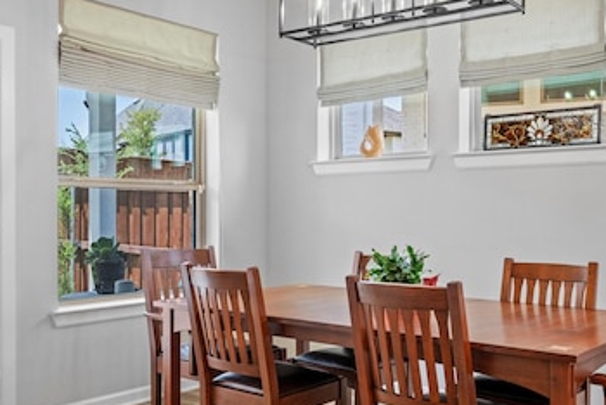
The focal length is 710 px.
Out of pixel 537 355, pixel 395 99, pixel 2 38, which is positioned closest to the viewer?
pixel 537 355

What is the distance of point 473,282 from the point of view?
4.20 meters

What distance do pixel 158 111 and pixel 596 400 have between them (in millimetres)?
3167

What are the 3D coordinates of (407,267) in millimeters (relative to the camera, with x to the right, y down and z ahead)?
(438, 271, 2932)

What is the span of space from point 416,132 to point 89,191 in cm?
207

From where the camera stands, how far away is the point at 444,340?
7.21 ft

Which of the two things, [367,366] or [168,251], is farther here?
[168,251]

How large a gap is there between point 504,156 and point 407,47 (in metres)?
1.01

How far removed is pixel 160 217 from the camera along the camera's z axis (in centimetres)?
471

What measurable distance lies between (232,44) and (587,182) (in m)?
2.64

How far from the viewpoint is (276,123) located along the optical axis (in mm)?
5294

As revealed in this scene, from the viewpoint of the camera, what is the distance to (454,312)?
2158 millimetres

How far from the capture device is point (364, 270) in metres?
3.82

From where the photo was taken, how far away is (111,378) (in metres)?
4.34

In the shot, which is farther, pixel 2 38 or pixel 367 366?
pixel 2 38

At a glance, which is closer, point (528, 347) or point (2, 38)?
point (528, 347)

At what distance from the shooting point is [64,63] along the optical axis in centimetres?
409

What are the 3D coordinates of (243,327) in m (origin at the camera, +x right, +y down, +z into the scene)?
(-0.24, 0.51, 2.87)

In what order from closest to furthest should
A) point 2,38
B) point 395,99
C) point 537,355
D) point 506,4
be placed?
point 537,355
point 506,4
point 2,38
point 395,99

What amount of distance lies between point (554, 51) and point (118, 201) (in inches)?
108

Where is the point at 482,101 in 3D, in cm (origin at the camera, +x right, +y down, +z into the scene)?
(109, -62, 428)

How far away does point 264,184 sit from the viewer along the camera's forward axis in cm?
533

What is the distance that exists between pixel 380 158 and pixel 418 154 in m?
0.30
